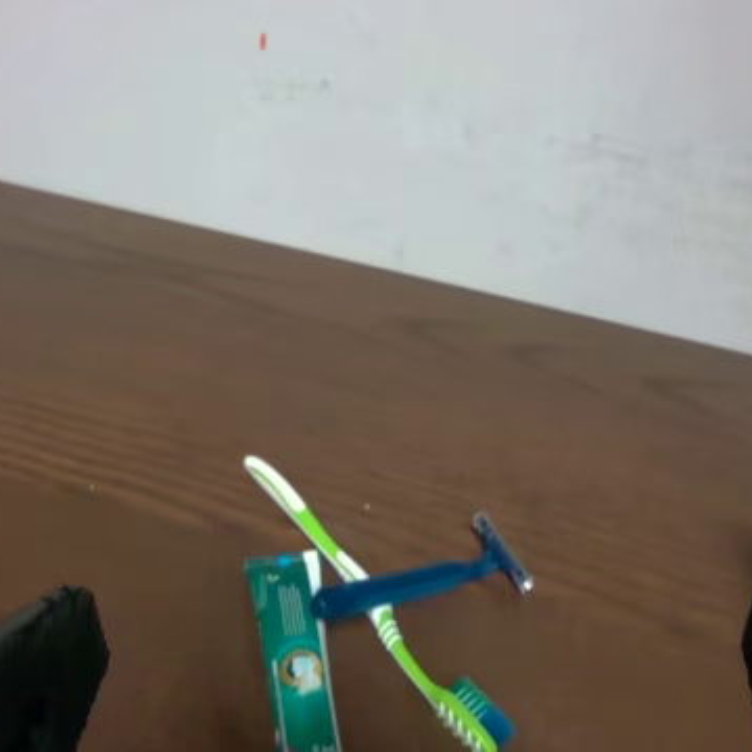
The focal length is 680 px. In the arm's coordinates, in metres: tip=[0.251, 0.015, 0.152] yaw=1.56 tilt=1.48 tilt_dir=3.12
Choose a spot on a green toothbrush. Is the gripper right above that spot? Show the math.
Green toothbrush: at (456, 713)
Spot straight below the gripper: below the picture
Gap right in the picture ≈ 0.052 m
Gap up in the picture ≈ 0.088 m
Picture right, in the arm's axes = (cos(yaw), sin(yaw)) = (cos(1.56), sin(1.56)) = (0.011, 1.000)
Picture up, in the arm's axes = (-sin(yaw), cos(yaw)) = (-1.000, 0.011)
Move = gap right * picture right + gap up * picture up = 0.052 * (0.011, 1.000) + 0.088 * (-1.000, 0.011) = (-0.087, 0.053) m
New position = tip + move = (0.251, 0.015) + (-0.087, 0.053) = (0.164, 0.068) m
Distance to move = sqrt((-0.087)^2 + 0.053^2) = 0.102 m
Lined up (within 0.02 m)? 0.102 >= 0.02, so no
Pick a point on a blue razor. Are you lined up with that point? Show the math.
Blue razor: at (349, 598)
Spot straight below the gripper: below the picture
Gap right in the picture ≈ 0.008 m
Gap up in the picture ≈ 0.131 m
Picture right, in the arm's axes = (cos(yaw), sin(yaw)) = (cos(1.56), sin(1.56)) = (0.011, 1.000)
Picture up, in the arm's axes = (-sin(yaw), cos(yaw)) = (-1.000, 0.011)
Move = gap right * picture right + gap up * picture up = 0.008 * (0.011, 1.000) + 0.131 * (-1.000, 0.011) = (-0.131, 0.009) m
New position = tip + move = (0.251, 0.015) + (-0.131, 0.009) = (0.120, 0.024) m
Distance to move = sqrt((-0.131)^2 + 0.009^2) = 0.131 m
Lined up (within 0.02 m)? 0.131 >= 0.02, so no
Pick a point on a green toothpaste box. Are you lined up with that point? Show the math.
Green toothpaste box: at (285, 575)
Spot straight below the gripper: below the picture
Gap right in the picture ≈ -0.021 m
Gap up in the picture ≈ 0.141 m
Picture right, in the arm's axes = (cos(yaw), sin(yaw)) = (cos(1.56), sin(1.56)) = (0.011, 1.000)
Picture up, in the arm's axes = (-sin(yaw), cos(yaw)) = (-1.000, 0.011)
Move = gap right * picture right + gap up * picture up = -0.021 * (0.011, 1.000) + 0.141 * (-1.000, 0.011) = (-0.141, -0.019) m
New position = tip + move = (0.251, 0.015) + (-0.141, -0.019) = (0.110, -0.004) m
Distance to move = sqrt((-0.141)^2 + (-0.019)^2) = 0.142 m
Lined up (within 0.02 m)? 0.142 >= 0.02, so no
